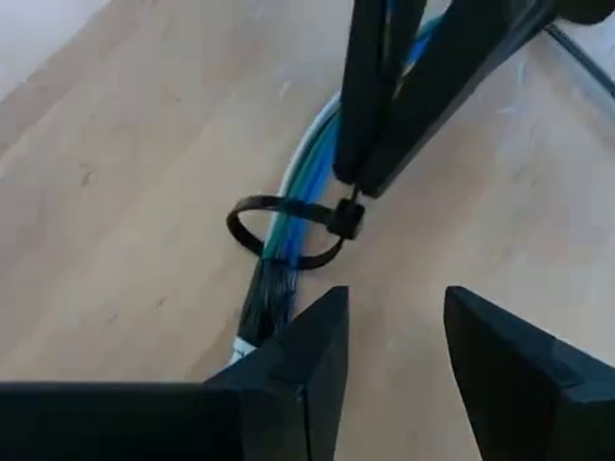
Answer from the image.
The straight-line distance between the surface at (450, 427) and the black ziptie at (277, 233) is 76 millimetres.
Measured from the camera, the black ziptie at (277, 233) is 129 millimetres away.
The distance between the lens and the surface at (247, 112) is 145 millimetres.
The camera is separated from the surface at (76, 42) by 153 millimetres.
Measured from the camera, the surface at (520, 236) is 131 millimetres away.
